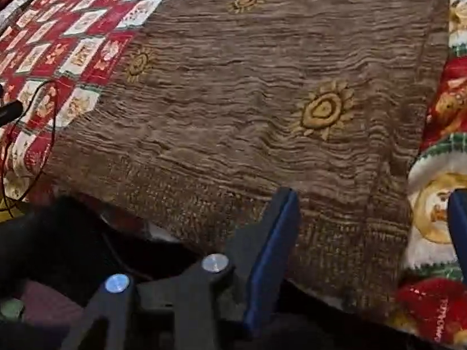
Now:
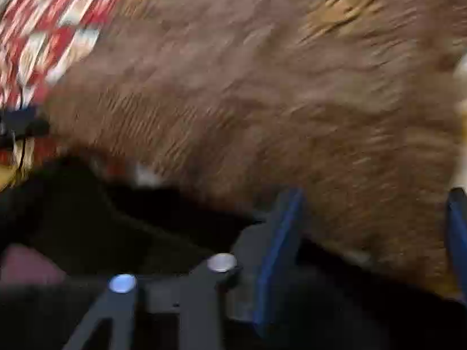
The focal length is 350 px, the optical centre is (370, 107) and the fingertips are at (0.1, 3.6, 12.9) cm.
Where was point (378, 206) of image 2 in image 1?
[348, 268]
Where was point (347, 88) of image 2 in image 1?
[325, 184]
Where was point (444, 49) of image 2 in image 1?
[397, 159]
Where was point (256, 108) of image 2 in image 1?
[257, 194]
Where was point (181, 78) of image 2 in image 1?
[190, 158]
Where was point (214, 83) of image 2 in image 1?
[219, 168]
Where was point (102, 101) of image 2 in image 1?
[115, 166]
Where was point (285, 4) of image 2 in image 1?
[276, 102]
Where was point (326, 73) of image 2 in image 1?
[309, 169]
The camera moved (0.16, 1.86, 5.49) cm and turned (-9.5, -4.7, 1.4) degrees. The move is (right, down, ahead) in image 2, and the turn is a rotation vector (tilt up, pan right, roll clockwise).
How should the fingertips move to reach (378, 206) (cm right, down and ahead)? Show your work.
Same point in image 1: (348, 268)
Lens distortion: too large to triangulate
Depth ≈ 11.8 cm
Right of the camera = (x - centre x) · depth / focal length = (378 - 370) · 11.8 / 350 = 0.3 cm
Down from the camera = (y - centre y) · depth / focal length = (206 - 107) · 11.8 / 350 = 3.3 cm
From the fingertips = (right, down, depth) - fingertips = (0.3, 3.3, 11.8) - (0.1, 3.6, 12.9) = (0.2, -0.3, -1.1) cm
If I closed now, would that point be between the fingertips? yes
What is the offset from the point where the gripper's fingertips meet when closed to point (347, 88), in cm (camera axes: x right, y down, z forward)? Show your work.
Same point in image 1: (325, 184)
Lens distortion: small
Corrected for the turn = (325, 184) rotated by (9.5, 4.7, -1.4) degrees = (356, 125)
Parallax in y = 125 - 88 = 37 px
Pixels from centre = 125 - 107 = 18 px
Depth = (focal length · move down - pixels from centre · move ahead) / parallax = (350 · 1.86 - 18 · 5.49) / 37 = (651 - 98.82) / 37 = 552.18 / 37 = 14.9 cm
Right of the camera = (x - centre x) · depth / focal length = (347 - 370) · 14.9 / 350 = -1.0 cm
Down from the camera = (y - centre y) · depth / focal length = (88 - 107) · 14.9 / 350 = -0.8 cm
From the fingertips = (right, down, depth) - fingertips = (-1.0, -0.8, 14.9) - (0.1, 3.6, 12.9) = (-1.1, -4.4, 2.0) cm
If I closed now, would that point be between the fingertips? no
